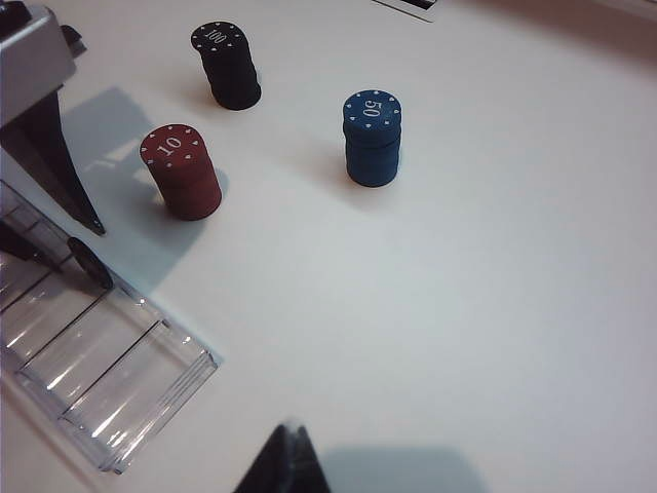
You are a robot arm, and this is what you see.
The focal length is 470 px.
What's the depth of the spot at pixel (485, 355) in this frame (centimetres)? 27.5 centimetres.
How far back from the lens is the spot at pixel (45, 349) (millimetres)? 283 millimetres.
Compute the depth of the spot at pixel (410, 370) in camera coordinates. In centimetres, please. 27.1 centimetres.
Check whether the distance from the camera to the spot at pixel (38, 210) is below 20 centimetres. No.
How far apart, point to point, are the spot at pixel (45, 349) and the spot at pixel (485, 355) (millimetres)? 263 millimetres.
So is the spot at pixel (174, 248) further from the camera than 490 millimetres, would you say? No.
